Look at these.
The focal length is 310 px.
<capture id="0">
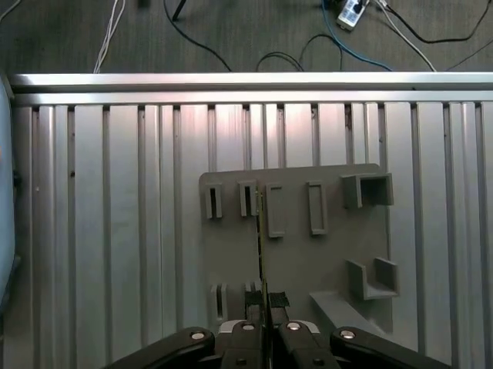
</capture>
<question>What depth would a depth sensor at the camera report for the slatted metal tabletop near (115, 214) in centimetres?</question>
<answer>34.2</answer>
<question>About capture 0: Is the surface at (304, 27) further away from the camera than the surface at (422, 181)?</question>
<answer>yes</answer>
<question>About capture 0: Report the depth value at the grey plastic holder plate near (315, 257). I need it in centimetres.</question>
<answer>34.1</answer>
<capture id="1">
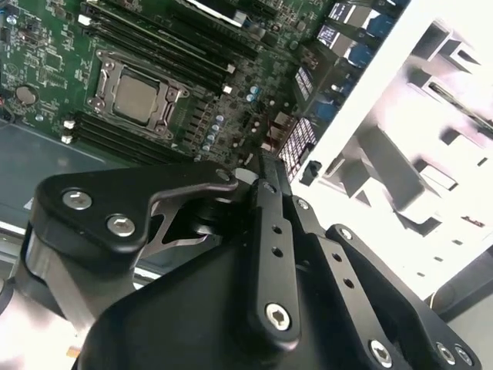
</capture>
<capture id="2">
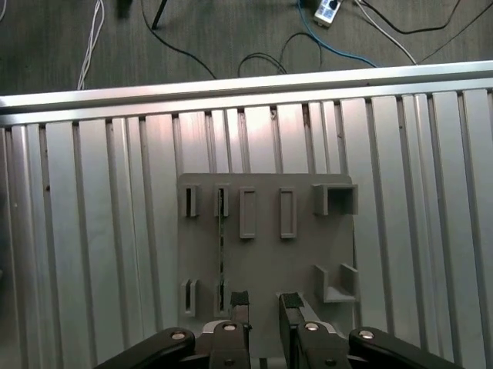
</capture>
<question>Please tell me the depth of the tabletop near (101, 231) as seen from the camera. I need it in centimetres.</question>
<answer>36.0</answer>
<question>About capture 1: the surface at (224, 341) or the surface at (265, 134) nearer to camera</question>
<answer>surface at (224, 341)</answer>
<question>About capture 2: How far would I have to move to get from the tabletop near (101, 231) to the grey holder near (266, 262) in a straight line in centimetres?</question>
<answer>19.8</answer>
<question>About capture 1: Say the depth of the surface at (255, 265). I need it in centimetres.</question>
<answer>7.7</answer>
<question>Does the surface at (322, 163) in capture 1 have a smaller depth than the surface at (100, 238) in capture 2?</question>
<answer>yes</answer>
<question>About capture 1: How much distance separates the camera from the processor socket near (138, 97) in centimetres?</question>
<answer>33.1</answer>
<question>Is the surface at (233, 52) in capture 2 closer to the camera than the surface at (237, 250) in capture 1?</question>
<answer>no</answer>
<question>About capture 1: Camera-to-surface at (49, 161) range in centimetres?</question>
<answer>33.4</answer>
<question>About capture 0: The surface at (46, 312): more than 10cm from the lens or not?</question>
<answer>yes</answer>
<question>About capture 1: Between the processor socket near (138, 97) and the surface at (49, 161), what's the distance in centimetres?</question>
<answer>12.2</answer>
